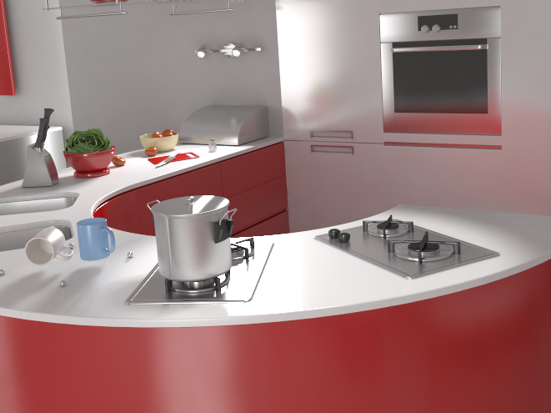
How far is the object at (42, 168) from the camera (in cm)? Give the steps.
Endpoints: (34, 144), (34, 187)
Real size ~ 18.6 cm
Size in the image = 187 - 144 = 43 px
Focal length ~ 740 px
Distance from the camera = focal length * real size / size in the image = 740 * 18.6 / 43 = 320.1 cm
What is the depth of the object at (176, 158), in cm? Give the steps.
Endpoints: (149, 161), (197, 154)
Real size ~ 24.0 cm
Size in the image = sqrt((197 - 149)**2 + (161 - 154)**2) = 49 px
Distance from the camera = focal length * real size / size in the image = 740 * 24.0 / 49 = 362.4 cm
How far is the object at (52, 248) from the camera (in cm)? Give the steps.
Endpoints: (25, 247), (73, 247)
Real size ~ 13.2 cm
Size in the image = 73 - 25 = 48 px
Distance from the camera = focal length * real size / size in the image = 740 * 13.2 / 48 = 203.5 cm
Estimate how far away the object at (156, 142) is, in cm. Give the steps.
Endpoints: (139, 139), (178, 140)
Real size ~ 20.2 cm
Size in the image = sqrt((178 - 139)**2 + (140 - 139)**2) = 39 px
Distance from the camera = focal length * real size / size in the image = 740 * 20.2 / 39 = 383.3 cm
